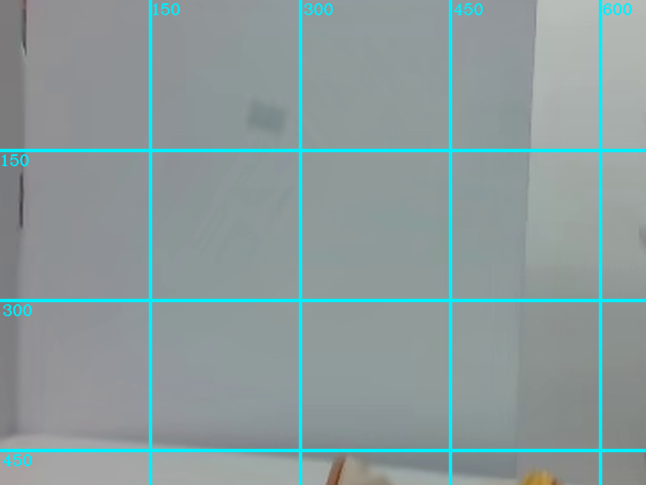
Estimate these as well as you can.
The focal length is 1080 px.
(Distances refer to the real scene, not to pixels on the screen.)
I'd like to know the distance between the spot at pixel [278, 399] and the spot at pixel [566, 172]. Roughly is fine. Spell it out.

thirty-nine inches

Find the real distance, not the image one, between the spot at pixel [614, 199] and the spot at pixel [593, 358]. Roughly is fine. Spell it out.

ten inches

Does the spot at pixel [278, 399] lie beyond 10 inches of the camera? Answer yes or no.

yes

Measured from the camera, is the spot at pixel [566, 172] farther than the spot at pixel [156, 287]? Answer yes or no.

yes

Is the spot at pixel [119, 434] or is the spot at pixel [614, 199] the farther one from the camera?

the spot at pixel [614, 199]

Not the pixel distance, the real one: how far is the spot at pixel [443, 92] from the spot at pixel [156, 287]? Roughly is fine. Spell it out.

eleven inches

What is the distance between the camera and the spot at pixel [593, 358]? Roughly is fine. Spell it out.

sixty-nine inches

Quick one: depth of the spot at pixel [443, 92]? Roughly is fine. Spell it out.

thirty-two inches

